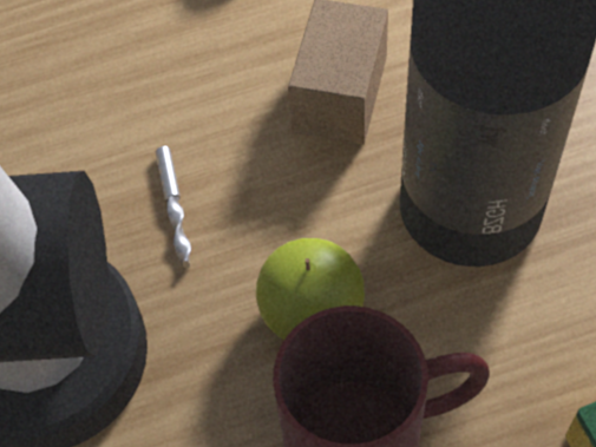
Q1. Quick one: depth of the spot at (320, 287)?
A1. Around 0.587 meters.

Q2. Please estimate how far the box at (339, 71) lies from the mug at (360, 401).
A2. Around 0.201 meters.

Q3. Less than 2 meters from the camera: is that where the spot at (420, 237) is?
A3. Yes.

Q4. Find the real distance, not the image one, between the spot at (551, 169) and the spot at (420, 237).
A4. Around 0.098 meters.

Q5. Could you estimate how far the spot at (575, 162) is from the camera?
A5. Around 0.684 meters.

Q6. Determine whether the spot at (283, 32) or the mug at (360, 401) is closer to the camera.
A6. The mug at (360, 401).

